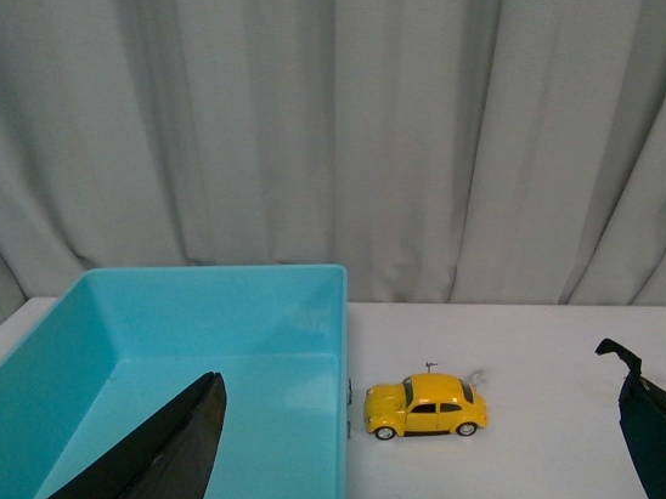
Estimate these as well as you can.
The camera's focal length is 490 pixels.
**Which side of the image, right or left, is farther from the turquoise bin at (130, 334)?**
Right

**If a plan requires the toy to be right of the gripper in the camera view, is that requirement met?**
Yes

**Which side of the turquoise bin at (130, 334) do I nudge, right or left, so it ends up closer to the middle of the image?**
Left

